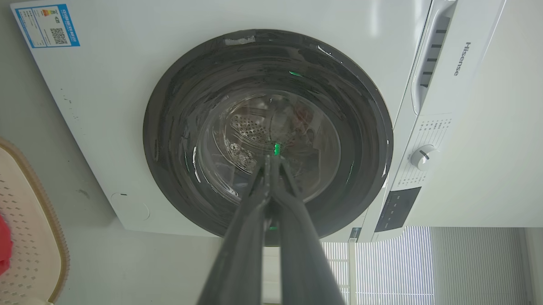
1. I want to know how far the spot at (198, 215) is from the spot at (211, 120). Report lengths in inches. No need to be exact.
roughly 9 in
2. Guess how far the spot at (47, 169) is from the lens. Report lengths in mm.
roughly 475 mm
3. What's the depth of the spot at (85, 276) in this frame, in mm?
roughly 567 mm
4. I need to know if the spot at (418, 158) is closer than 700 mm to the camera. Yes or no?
yes
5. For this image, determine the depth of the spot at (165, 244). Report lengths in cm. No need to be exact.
roughly 94 cm
